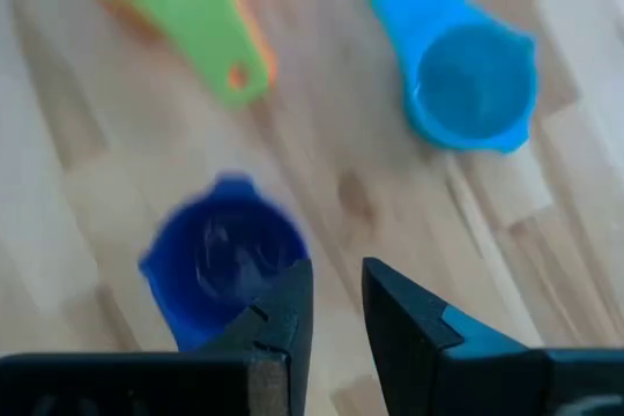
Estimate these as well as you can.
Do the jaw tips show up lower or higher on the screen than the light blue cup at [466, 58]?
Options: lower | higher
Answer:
lower
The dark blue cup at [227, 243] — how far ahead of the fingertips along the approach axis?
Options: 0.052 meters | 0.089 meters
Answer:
0.089 meters
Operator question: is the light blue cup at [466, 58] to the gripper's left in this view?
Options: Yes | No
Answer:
No
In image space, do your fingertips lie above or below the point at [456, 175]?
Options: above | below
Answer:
below
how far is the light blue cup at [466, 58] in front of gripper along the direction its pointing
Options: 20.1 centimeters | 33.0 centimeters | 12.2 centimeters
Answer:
12.2 centimeters
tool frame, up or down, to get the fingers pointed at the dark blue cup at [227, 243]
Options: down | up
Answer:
down
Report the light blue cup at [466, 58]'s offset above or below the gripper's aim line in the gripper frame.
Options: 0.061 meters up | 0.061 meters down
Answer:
0.061 meters up
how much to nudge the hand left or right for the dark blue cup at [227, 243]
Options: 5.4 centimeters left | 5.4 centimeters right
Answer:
5.4 centimeters left
